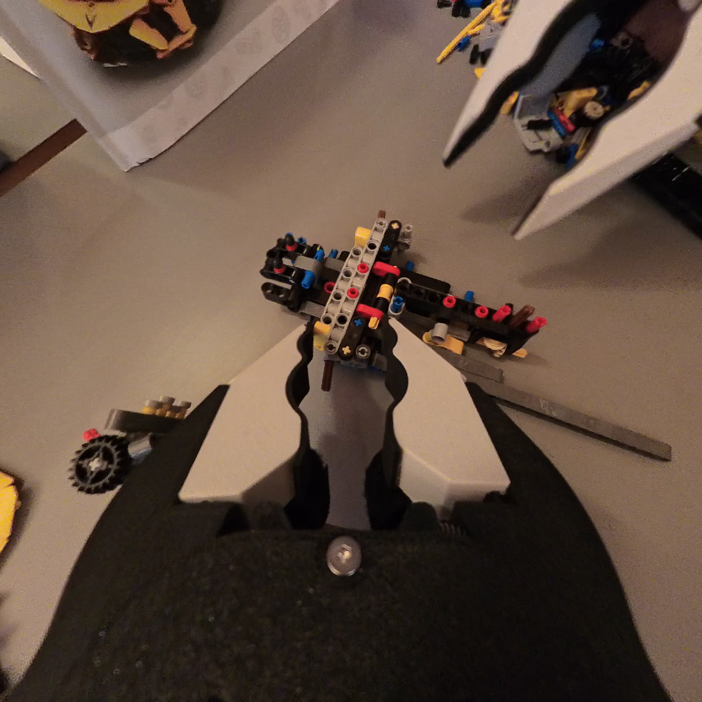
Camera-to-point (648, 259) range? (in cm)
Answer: Approximately 18.6 cm
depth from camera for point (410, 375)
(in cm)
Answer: Approximately 9.7 cm
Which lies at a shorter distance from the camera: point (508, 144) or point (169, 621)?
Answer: Point (169, 621)
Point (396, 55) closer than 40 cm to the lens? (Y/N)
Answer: Y
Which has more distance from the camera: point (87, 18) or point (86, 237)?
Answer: Point (86, 237)
